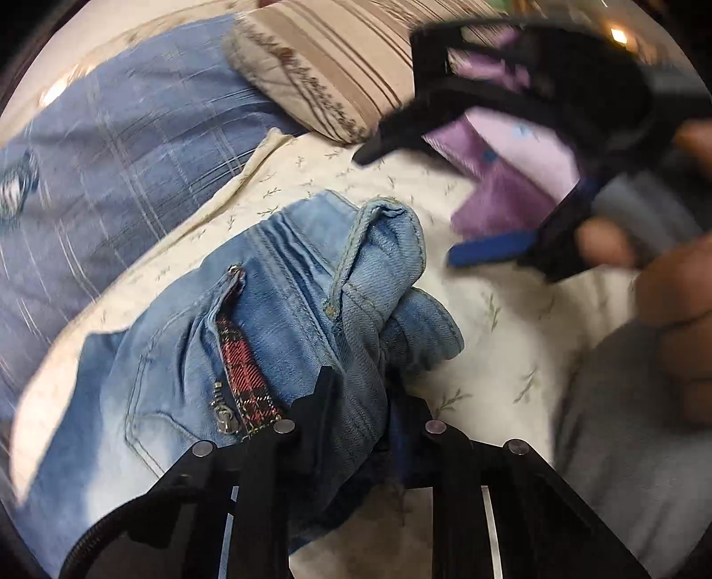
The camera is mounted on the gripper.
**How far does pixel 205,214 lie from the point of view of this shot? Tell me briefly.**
About 277 millimeters from the camera.

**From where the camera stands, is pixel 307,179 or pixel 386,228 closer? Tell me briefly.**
The closer one is pixel 386,228.

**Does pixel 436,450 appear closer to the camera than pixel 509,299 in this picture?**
Yes.

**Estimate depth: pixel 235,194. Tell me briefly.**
Close to 297 millimeters.

